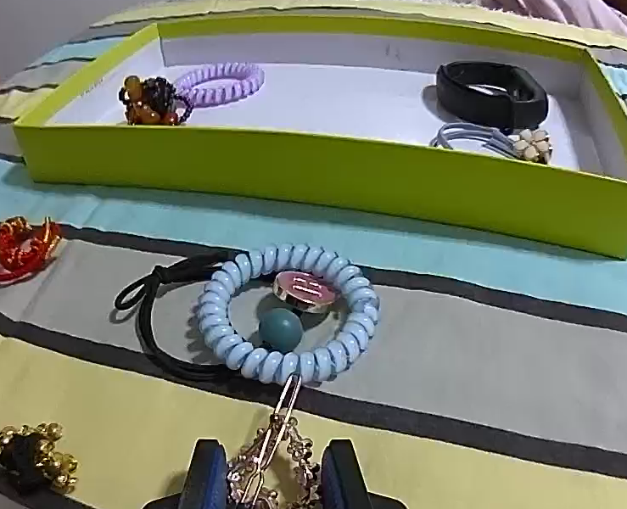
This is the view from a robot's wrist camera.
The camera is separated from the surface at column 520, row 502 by 0.113 meters.
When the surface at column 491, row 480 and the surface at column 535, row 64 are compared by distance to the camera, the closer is the surface at column 491, row 480.
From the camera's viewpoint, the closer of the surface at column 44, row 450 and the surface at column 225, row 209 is the surface at column 44, row 450.
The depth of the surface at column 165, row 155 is 0.205 meters.
